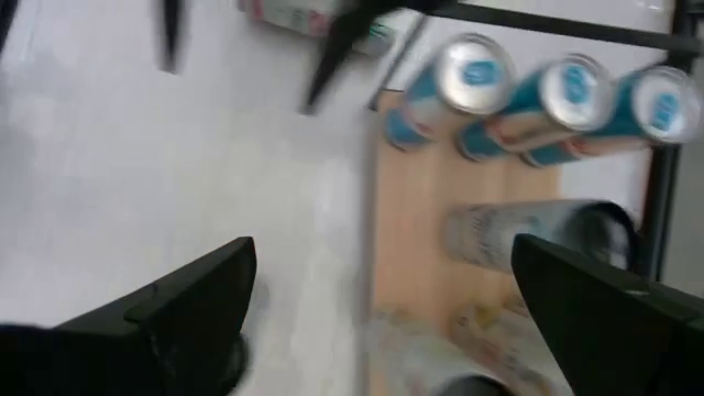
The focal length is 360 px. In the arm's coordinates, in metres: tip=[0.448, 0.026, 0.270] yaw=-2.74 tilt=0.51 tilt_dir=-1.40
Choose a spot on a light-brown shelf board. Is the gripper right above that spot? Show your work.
Light-brown shelf board: at (440, 209)
Going straight down, the gripper lands at: (326, 250)
Gap right in the image ≈ 0.107 m
Gap up in the image ≈ 0.040 m
Image right, in the arm's axes = (cos(yaw), sin(yaw)) = (cos(-2.74), sin(-2.74)) = (-0.920, -0.391)
Image up, in the arm's axes = (-sin(yaw), cos(yaw)) = (0.391, -0.920)
Move = gap right · image right + gap up · image up = 0.107 · (-0.920, -0.391) + 0.040 · (0.391, -0.920) = (-0.083, -0.079) m
New position = tip + move = (0.448, 0.026) + (-0.083, -0.079) = (0.365, -0.053) m
Distance to move = √((-0.083)² + (-0.079)²) = 0.115 m
Lined up (within 0.02 m)? 0.115 ≥ 0.02, so no
